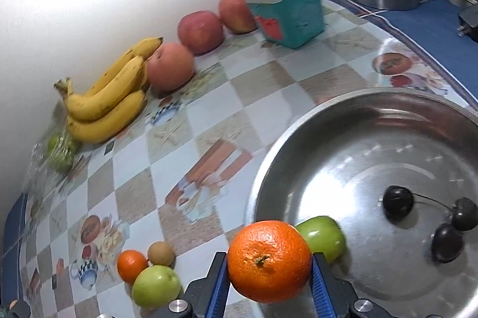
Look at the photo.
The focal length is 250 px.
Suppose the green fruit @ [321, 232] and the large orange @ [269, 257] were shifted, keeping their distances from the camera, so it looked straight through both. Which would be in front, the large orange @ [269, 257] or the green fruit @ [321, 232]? The large orange
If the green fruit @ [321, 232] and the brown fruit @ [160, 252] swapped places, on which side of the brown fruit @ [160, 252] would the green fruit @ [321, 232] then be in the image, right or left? Left
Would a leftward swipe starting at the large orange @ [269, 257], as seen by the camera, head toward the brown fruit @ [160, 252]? Yes
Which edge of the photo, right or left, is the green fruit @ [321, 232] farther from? Left
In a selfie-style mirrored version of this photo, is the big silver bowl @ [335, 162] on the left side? Yes
